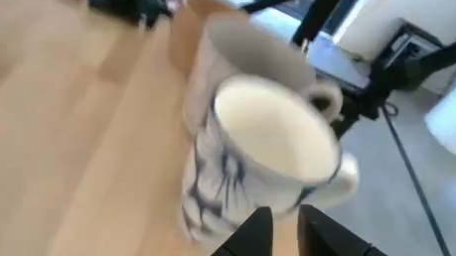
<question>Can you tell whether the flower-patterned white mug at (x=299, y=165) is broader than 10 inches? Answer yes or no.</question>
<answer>no</answer>
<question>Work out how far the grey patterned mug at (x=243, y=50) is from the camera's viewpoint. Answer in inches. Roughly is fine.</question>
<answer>12 inches</answer>
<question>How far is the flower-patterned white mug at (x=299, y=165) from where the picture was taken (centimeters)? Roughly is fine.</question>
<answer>20 centimeters</answer>
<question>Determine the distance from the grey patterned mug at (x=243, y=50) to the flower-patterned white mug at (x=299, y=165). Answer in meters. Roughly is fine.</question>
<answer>0.16 meters</answer>
